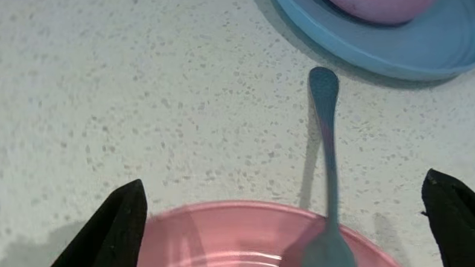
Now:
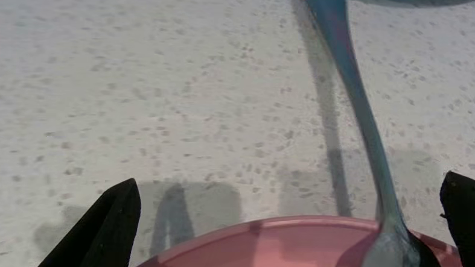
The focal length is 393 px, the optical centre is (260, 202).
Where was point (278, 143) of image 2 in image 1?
[262, 159]
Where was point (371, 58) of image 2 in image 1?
[338, 113]
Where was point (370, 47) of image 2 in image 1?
[339, 106]
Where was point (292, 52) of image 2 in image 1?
[282, 98]
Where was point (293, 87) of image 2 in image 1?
[279, 122]
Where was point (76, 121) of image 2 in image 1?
[115, 113]
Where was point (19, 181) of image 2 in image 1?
[65, 146]
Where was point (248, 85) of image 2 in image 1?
[247, 114]
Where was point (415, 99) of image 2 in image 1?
[364, 148]
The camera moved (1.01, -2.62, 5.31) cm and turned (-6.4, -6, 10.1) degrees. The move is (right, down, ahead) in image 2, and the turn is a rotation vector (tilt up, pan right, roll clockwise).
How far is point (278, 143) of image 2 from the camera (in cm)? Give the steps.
Match in image 1: (262, 159)
Lens distortion: small
With the camera's turn undone = (262, 159) rotated by (6.4, 6, -10.1) degrees = (292, 110)
Disparity in y = 110 - 143 = -33 px
Pixels from centre = 110 - 202 = -92 px
Depth = (focal length * move down - pixels from centre * move ahead) / disparity = (393 * (-2.62) - (-92) * 5.31) / (-33) = (-1029.66 - (-488.52)) / (-33) = -541.14 / (-33) = 16.4 cm
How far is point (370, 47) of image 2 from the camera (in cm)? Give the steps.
Match in image 1: (339, 106)
Lens distortion: small
With the camera's turn undone = (339, 106) rotated by (6.4, 6, -10.1) degrees = (363, 38)
Disparity in y = 38 - 47 = -9 px, too small to triangulate
Depth: about 18.3 cm
